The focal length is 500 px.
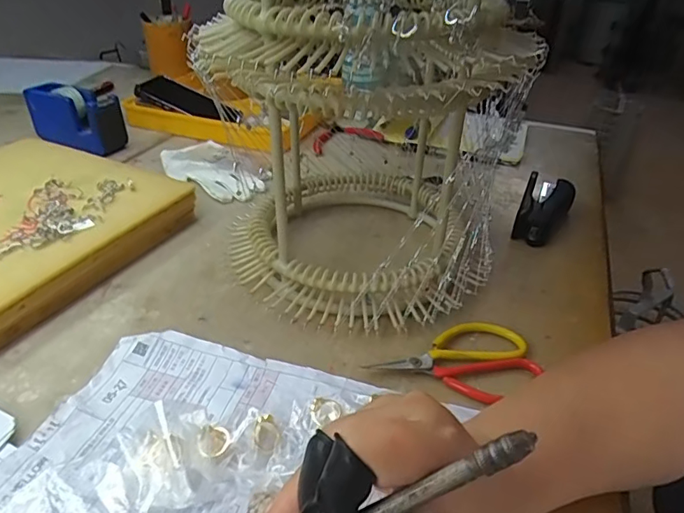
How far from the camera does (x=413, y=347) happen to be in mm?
394

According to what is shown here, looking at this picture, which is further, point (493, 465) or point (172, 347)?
point (172, 347)

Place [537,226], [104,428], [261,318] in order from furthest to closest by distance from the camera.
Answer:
[537,226] → [261,318] → [104,428]

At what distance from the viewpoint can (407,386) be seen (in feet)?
1.185

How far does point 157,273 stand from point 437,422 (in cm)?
34.5

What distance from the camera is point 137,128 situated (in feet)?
2.430

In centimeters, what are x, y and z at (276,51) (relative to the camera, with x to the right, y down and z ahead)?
(-4.3, -13.3, 32.5)

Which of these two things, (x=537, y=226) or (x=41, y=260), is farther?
(x=537, y=226)

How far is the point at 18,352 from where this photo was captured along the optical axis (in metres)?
0.382

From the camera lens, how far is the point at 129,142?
2.321ft

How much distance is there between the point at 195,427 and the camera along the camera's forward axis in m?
0.304

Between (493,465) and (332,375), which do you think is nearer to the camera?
(493,465)

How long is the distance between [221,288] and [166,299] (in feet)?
0.157

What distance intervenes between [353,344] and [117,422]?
17.2cm

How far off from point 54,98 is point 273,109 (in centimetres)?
46.5

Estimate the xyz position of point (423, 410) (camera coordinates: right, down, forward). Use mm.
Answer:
(33, 61, 200)

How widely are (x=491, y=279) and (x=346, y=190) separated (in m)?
0.192

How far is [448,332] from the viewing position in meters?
0.393

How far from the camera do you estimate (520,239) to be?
1.707 feet

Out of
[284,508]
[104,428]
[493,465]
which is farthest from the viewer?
[104,428]

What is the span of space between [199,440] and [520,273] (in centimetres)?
32.4

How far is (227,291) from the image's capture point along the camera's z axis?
43.6cm

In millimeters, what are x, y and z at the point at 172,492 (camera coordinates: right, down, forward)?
(-95, 132, 281)
